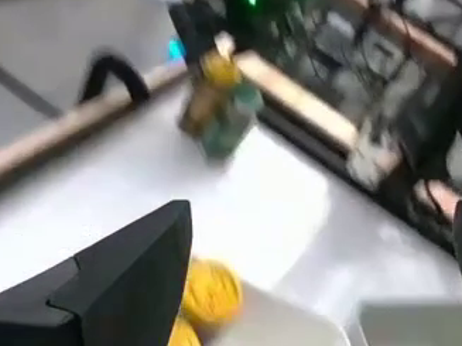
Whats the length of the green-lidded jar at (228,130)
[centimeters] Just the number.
10.8
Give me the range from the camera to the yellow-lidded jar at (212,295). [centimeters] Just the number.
32.9
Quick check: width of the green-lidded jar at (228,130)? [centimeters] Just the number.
4.4
